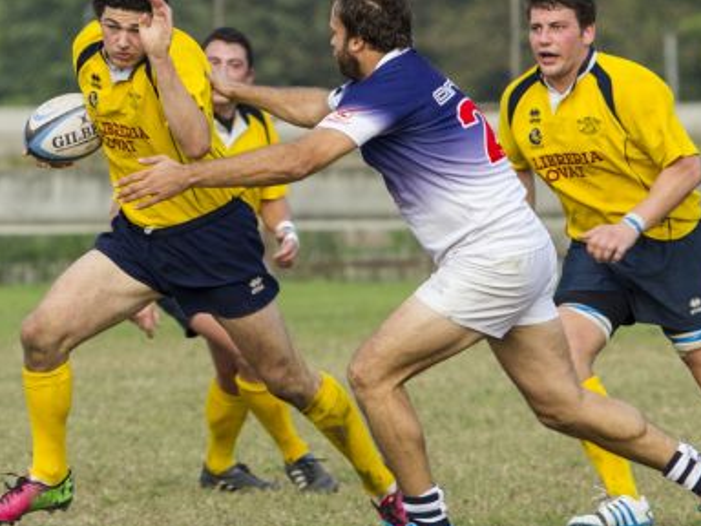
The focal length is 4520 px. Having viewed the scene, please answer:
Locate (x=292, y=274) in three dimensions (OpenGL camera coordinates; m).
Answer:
(-0.58, -0.12, -45.81)

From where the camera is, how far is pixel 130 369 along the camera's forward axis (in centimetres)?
3005

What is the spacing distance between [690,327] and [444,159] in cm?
243

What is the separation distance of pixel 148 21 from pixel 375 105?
1.57 meters

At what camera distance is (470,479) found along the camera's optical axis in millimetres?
20216

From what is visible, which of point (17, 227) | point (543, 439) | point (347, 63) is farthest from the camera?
point (17, 227)

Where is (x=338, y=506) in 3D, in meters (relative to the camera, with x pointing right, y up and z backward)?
(-0.05, -1.02, -19.01)

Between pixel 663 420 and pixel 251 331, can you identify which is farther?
pixel 663 420

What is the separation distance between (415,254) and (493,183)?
30889 mm

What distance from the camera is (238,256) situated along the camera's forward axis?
17.1m

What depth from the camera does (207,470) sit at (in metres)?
20.3

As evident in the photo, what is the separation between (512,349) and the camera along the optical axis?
1548cm

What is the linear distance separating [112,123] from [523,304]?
231 cm

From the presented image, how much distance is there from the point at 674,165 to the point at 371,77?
2.08m

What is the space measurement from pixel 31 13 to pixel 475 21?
536 cm

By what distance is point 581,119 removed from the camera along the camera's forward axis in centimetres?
1704

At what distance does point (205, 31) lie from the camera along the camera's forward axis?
46.0 metres

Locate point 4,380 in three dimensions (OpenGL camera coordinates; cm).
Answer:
(-222, -75, -2899)

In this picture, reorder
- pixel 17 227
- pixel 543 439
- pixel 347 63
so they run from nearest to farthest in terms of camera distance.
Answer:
1. pixel 347 63
2. pixel 543 439
3. pixel 17 227

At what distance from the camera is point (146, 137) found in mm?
16756

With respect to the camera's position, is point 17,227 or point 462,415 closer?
point 462,415

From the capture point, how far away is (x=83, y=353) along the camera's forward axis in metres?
32.2

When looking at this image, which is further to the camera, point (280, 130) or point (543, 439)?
point (280, 130)
